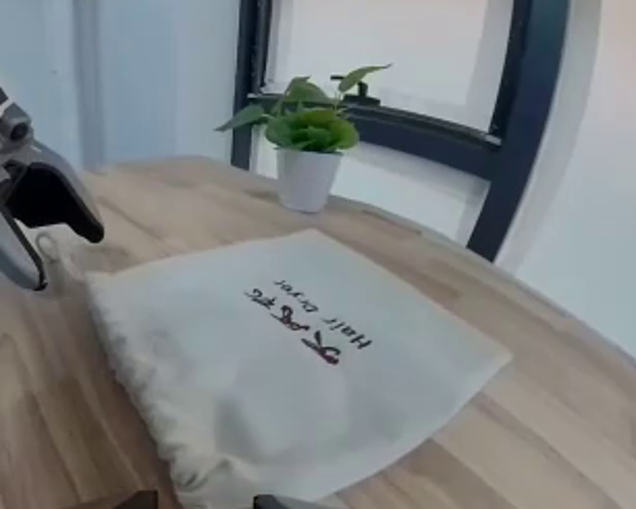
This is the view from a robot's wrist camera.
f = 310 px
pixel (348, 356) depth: 22.5 centimeters.
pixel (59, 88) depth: 113.5 centimeters.
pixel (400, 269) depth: 41.2 centimeters.
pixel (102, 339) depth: 18.3 centimeters.
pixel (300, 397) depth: 17.8 centimeters.
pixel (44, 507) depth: 7.5 centimeters.
